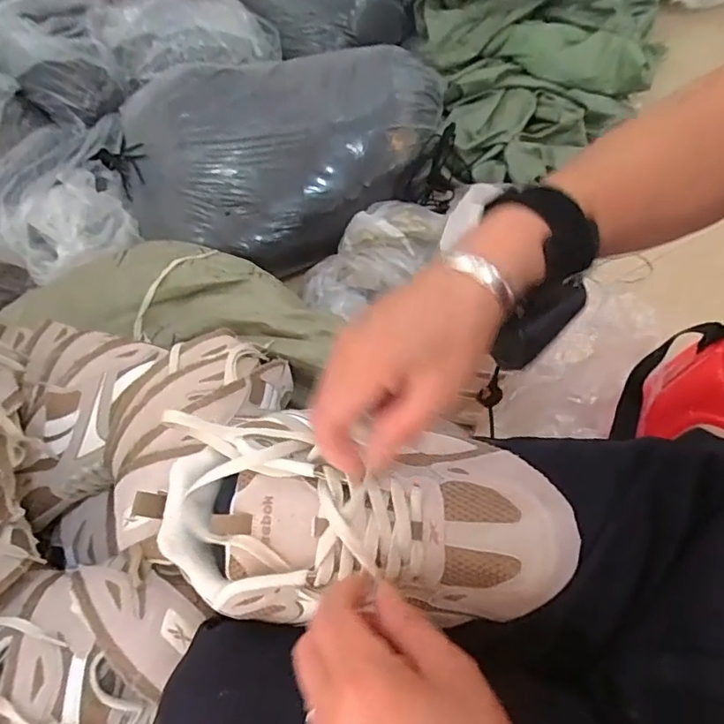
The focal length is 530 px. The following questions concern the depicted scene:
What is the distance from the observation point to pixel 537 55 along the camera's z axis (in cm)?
108.8

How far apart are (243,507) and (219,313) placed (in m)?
0.350

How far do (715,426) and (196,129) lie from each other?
86.7 cm

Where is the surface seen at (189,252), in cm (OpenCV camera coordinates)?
(-23.2, -14.6, 71.7)

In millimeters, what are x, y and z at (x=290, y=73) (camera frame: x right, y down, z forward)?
(-125, -499, 924)

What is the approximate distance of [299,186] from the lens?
0.874 m

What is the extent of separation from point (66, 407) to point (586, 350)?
0.610 m

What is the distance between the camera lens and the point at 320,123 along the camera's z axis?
0.879 m

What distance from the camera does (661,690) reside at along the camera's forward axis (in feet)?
0.947

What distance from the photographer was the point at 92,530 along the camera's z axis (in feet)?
1.727

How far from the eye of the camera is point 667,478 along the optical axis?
1.058 feet

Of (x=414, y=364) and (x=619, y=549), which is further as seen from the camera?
(x=619, y=549)

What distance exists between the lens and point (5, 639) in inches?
16.39

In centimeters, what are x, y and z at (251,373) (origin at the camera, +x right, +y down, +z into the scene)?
(-10.3, 1.0, 49.4)

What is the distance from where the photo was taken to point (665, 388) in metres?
0.675

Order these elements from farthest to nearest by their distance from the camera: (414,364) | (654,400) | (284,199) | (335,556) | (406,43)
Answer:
(406,43) → (284,199) → (654,400) → (335,556) → (414,364)

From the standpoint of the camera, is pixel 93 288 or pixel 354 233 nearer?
pixel 93 288

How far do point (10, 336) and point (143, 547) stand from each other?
0.986 feet

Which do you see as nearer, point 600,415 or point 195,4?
point 600,415

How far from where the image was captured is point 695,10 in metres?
1.279

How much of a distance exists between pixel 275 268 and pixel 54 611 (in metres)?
0.599

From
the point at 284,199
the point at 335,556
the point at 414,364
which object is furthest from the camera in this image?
the point at 284,199

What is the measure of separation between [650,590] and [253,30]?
3.724 feet
